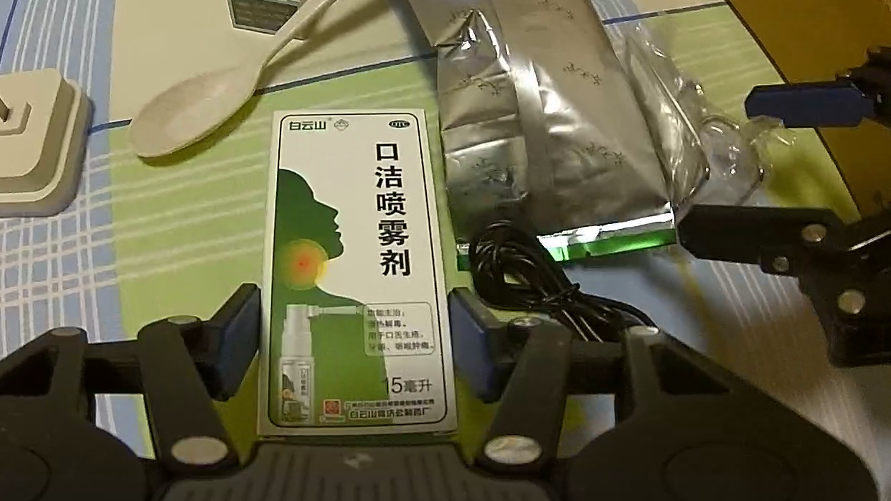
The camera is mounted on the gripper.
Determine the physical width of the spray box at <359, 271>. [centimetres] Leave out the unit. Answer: 5.0
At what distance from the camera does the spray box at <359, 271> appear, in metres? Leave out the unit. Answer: 0.151
